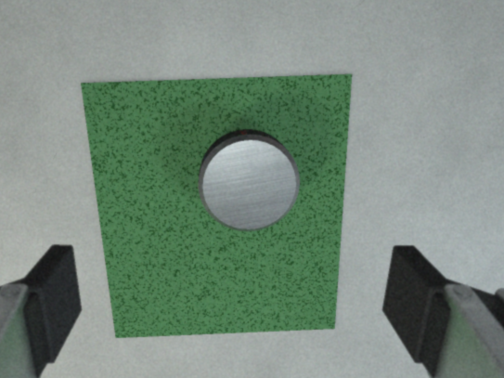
**Could you work out the full three-part move from my fingertips to the spot at pixel (276, 79)?
A) right by 4.4 centimetres, down by 4.9 centimetres, forward by 22.3 centimetres B) left by 4.4 centimetres, up by 4.9 centimetres, forward by 22.3 centimetres C) left by 4.4 centimetres, down by 4.9 centimetres, forward by 22.3 centimetres D) right by 4.4 centimetres, up by 4.9 centimetres, forward by 22.3 centimetres**
D) right by 4.4 centimetres, up by 4.9 centimetres, forward by 22.3 centimetres

**Left or right: where is the can relative to the jaws?
A) left B) right**
B) right

**What's the forward offset of the can from the fingertips along the tool axis?
A) 12.7 centimetres B) 18.4 centimetres**
B) 18.4 centimetres

**How far in front of the end effector tip, along its axis, is the spot at pixel (484, 220)?
A) 5.5 centimetres B) 11.1 centimetres C) 22.3 centimetres**
C) 22.3 centimetres

**Operator question: is the spot at pixel (484, 220) to the gripper's left in this view?
A) No B) Yes**
A) No

